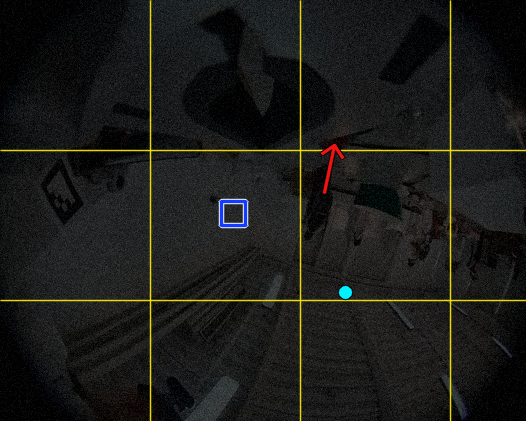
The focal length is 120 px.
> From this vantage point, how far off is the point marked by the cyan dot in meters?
2.74 metres.
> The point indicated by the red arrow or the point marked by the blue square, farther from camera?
The point marked by the blue square.
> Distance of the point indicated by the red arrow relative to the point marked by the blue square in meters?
2.37 metres.
